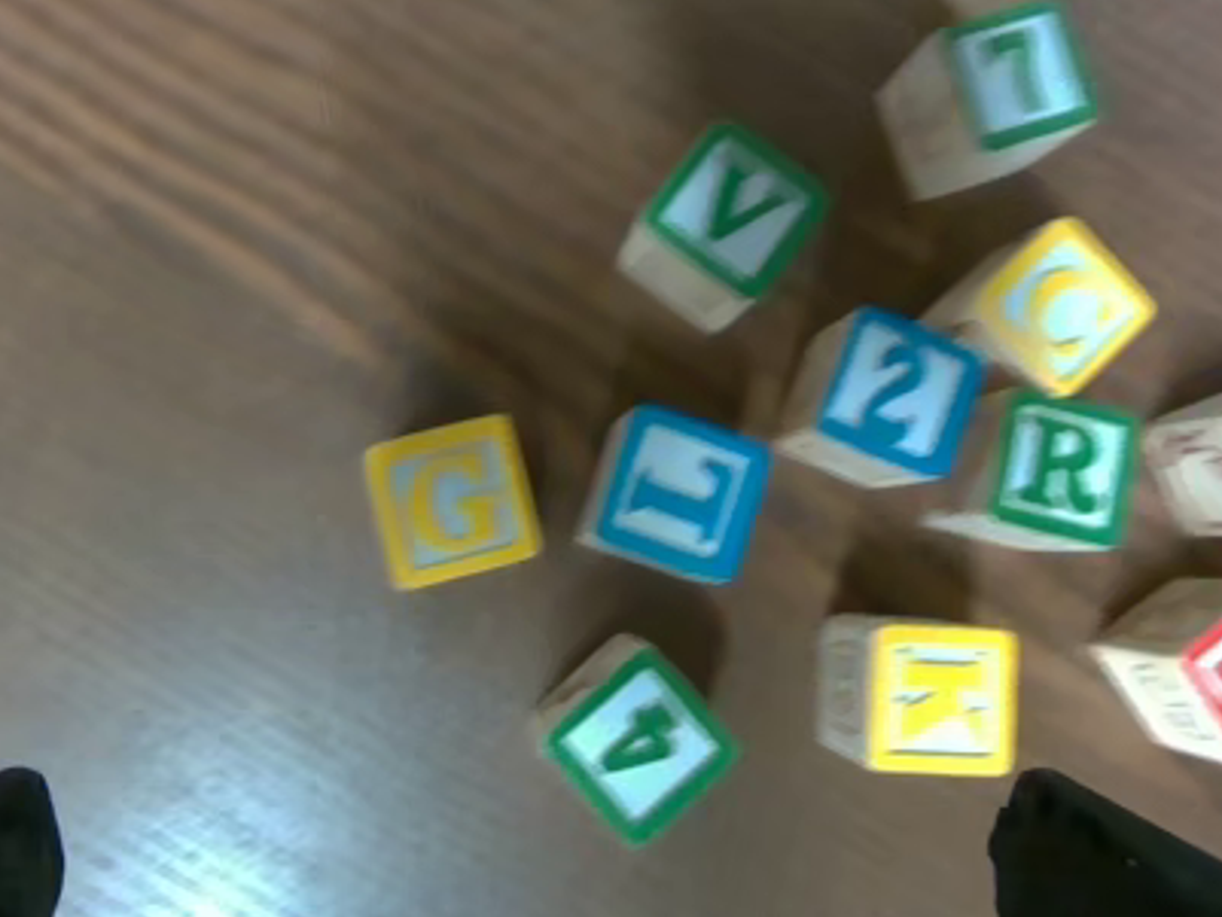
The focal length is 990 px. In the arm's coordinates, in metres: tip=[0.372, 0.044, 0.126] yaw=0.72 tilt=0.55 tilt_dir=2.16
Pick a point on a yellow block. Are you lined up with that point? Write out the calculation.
Yellow block: pixel (446, 482)
Spot straight below the gripper: (466, 679)
Gap right in the picture ≈ -0.006 m
Gap up in the picture ≈ 0.042 m
Picture right, in the arm's axes = (cos(yaw), sin(yaw)) = (cos(0.72), sin(0.72)) = (0.752, 0.659)
Picture up, in the arm's axes = (-sin(yaw), cos(yaw)) = (-0.659, 0.752)
Move = gap right × picture right + gap up × picture up = -0.006 × (0.752, 0.659) + 0.042 × (-0.659, 0.752) = (-0.032, 0.028) m
New position = tip + move = (0.372, 0.044) + (-0.032, 0.028) = (0.340, 0.072) m
Length of the move = √((-0.032)² + 0.028²) = 0.043 m
Lined up (within 0.02 m)? 0.043 ≥ 0.02, so no
